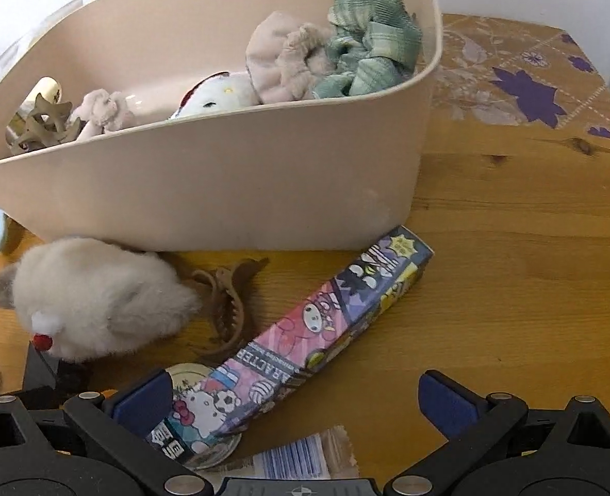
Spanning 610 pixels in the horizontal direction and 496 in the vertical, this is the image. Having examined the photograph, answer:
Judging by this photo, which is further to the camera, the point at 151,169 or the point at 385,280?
the point at 385,280

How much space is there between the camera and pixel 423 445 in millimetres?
164

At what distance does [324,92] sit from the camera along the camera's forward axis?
0.632ft

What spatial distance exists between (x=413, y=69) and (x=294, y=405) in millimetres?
182

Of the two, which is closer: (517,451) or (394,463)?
(517,451)

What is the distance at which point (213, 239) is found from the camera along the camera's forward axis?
205mm

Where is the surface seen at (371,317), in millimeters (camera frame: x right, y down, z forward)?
(31, 32, 178)

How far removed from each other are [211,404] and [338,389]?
0.224 feet

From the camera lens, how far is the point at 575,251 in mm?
200

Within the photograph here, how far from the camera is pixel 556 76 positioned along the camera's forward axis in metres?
0.284

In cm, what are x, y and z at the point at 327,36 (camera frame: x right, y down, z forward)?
(1.6, -14.3, 23.4)

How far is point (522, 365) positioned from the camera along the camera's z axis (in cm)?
17.4

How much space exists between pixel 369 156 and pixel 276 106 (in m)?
0.042

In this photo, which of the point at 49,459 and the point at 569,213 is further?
the point at 569,213

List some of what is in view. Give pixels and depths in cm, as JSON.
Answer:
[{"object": "cartoon-printed box", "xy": [324, 335], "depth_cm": 16.4}]

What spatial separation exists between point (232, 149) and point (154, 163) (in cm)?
3.3

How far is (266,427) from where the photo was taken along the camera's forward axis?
17.9cm

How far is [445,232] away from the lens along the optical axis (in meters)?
0.220
